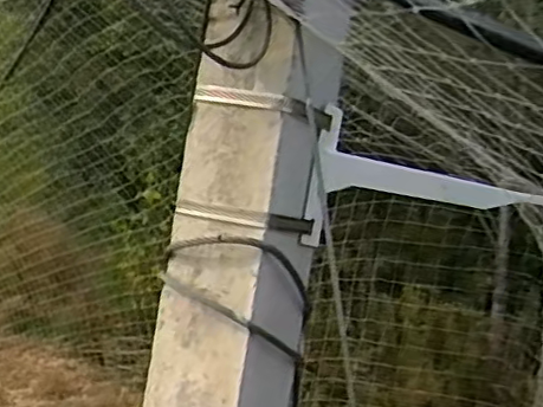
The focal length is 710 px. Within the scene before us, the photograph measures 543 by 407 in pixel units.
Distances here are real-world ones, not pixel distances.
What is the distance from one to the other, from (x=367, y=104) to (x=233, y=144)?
0.172 meters

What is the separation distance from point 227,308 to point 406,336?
0.240m

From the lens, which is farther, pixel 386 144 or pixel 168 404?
pixel 386 144

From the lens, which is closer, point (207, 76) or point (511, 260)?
point (207, 76)

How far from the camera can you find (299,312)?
594 mm

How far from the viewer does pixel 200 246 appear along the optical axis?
56.4 centimetres

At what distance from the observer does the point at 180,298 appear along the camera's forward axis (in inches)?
22.47

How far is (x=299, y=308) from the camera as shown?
59.2 cm

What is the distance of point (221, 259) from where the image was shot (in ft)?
1.810

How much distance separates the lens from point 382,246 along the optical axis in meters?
0.727

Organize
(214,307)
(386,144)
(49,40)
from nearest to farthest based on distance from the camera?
(214,307)
(386,144)
(49,40)

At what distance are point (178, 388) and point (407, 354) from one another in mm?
249

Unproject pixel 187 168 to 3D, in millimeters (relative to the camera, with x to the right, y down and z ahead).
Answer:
(-68, -28, 580)

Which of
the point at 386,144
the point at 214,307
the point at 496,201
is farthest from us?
the point at 386,144

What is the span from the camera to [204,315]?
1.832ft

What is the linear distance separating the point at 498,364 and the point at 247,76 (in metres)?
0.329

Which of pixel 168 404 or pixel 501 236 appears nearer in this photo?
pixel 168 404

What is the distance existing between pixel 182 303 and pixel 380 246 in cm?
24.5

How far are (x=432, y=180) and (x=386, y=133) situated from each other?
0.256 ft

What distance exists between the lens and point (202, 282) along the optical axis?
0.560 meters

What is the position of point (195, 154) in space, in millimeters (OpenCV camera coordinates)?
(-61, -40, 576)

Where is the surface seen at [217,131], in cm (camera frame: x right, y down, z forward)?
(-4.3, -5.7, 56.8)

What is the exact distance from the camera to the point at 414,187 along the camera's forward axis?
0.620 meters
